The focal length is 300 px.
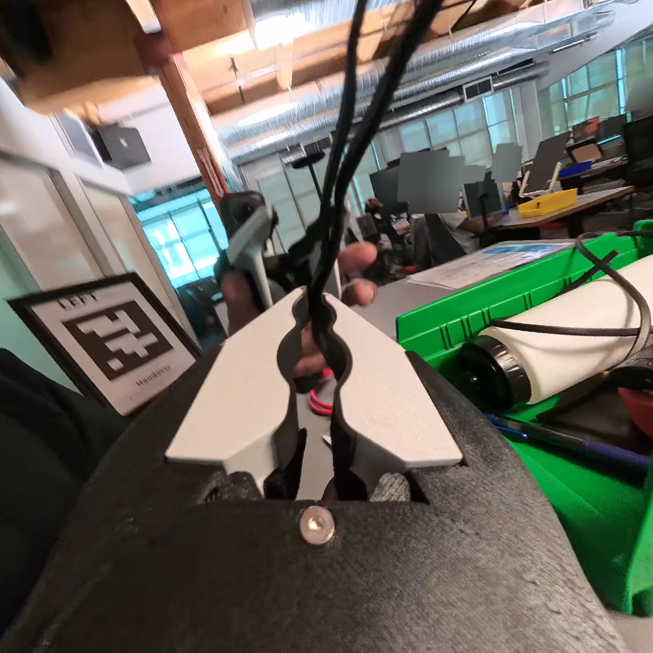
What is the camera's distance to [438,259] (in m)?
2.245

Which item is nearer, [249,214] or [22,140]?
[249,214]

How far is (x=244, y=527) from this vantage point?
51 millimetres

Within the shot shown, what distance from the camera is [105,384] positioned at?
554 millimetres

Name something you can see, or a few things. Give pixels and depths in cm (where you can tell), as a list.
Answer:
- red ring [321, 399]
- white bottle [571, 362]: 24.0 cm
- looped black cord [351, 161]
- green bin [462, 322]: 30.0 cm

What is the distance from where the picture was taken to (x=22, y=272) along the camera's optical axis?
1888 millimetres

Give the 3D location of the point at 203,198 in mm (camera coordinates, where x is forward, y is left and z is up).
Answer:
(4855, 2057, 2139)

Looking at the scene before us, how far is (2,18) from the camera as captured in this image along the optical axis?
2037 millimetres

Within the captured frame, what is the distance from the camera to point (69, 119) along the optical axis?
9.730 ft

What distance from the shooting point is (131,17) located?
2.345 m

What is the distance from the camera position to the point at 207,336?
4744 mm

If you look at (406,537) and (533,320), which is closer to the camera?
(406,537)

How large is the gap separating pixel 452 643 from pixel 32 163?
3586 mm

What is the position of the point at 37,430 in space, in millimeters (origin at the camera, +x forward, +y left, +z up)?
(289, 287, -102)

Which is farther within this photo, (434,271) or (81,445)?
(434,271)

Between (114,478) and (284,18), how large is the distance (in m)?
3.113

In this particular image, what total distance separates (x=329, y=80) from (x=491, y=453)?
5.243 metres

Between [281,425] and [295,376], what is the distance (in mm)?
190
